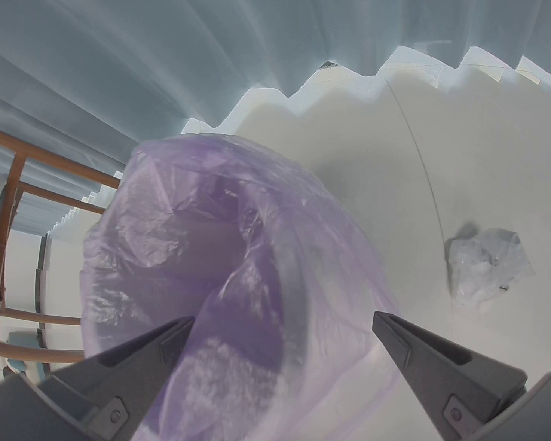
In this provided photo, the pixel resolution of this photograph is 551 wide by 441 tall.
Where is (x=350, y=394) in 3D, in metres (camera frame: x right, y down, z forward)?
(0.114, 0.272, 0.222)

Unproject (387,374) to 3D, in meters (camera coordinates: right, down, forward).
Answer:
(0.165, 0.231, 0.211)

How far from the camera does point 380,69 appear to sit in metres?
0.313

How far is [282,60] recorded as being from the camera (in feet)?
0.989

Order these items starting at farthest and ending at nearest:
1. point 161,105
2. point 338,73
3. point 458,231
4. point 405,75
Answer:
point 161,105 → point 338,73 → point 405,75 → point 458,231

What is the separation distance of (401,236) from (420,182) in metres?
0.091

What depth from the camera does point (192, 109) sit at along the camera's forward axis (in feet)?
1.373

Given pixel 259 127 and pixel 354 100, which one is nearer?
pixel 354 100

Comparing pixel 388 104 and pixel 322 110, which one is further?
pixel 322 110

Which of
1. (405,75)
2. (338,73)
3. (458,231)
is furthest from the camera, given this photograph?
(338,73)

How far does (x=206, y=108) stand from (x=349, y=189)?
1.223ft

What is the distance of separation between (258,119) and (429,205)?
1.274 feet

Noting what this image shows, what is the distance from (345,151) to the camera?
0.314 meters

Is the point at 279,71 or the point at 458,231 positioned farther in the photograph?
the point at 279,71

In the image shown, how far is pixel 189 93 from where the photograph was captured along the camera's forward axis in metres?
0.363

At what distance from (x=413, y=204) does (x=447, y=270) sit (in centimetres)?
11.1

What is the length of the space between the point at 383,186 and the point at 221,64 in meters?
0.422

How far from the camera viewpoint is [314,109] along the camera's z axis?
36.0cm

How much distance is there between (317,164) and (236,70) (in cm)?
31.0

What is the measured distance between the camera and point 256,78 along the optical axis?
40.4 cm

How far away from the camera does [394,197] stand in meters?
0.266

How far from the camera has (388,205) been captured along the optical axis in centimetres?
26.8

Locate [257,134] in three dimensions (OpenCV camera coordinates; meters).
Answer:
(-0.040, -0.191, 0.409)
